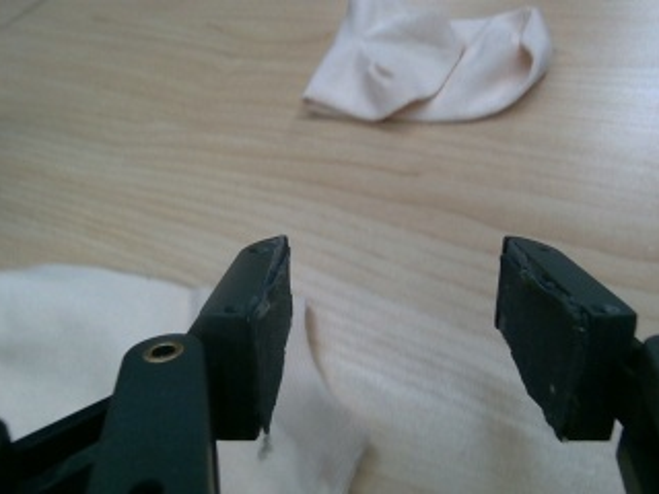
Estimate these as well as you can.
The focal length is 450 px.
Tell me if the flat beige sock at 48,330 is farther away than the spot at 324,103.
Nope.
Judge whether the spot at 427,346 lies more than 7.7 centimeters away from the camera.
Yep.
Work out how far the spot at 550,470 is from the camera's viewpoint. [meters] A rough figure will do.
Somewhere near 0.11 meters.
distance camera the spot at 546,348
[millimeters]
Its depth is about 77 millimeters.
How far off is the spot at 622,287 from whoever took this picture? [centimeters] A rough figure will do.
The depth is 14 centimeters.
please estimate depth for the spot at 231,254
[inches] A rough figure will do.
Around 7 inches.
